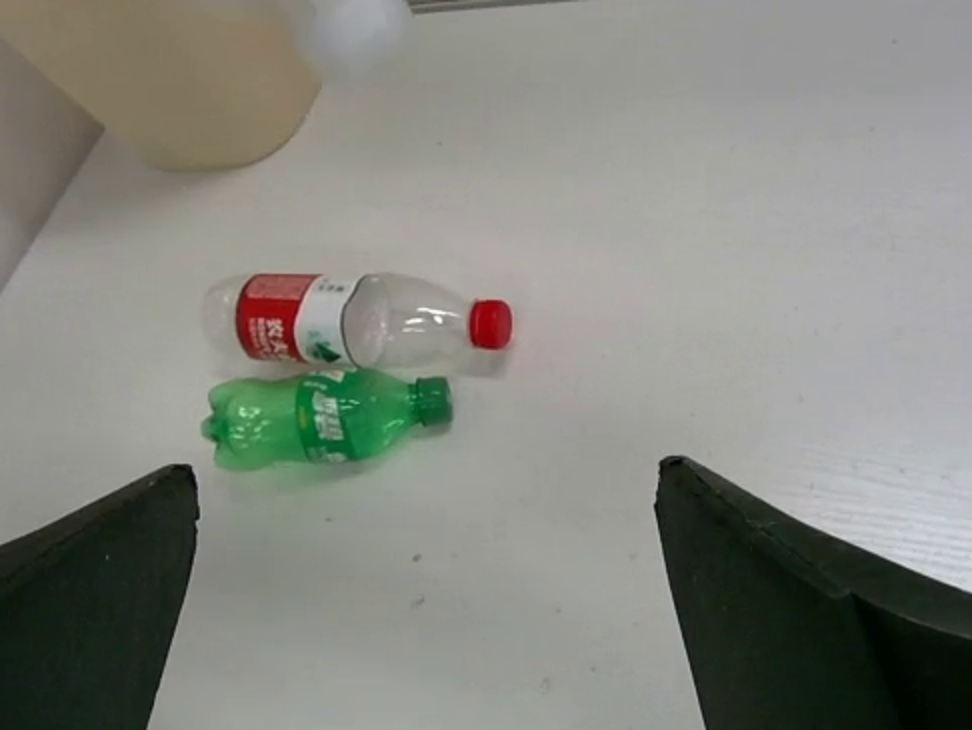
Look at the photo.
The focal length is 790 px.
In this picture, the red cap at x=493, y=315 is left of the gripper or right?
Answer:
right
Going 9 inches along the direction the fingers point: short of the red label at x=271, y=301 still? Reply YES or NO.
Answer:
YES
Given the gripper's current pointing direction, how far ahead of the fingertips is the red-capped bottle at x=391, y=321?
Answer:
10.5 inches
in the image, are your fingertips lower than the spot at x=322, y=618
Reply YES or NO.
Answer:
NO
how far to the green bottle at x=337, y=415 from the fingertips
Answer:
13.3 inches
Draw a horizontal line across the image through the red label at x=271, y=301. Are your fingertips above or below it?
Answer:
below
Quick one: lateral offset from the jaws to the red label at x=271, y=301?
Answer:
4.6 inches to the left
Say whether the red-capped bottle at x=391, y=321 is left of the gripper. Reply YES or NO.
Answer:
YES
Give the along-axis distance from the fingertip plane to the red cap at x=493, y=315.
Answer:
10.4 inches
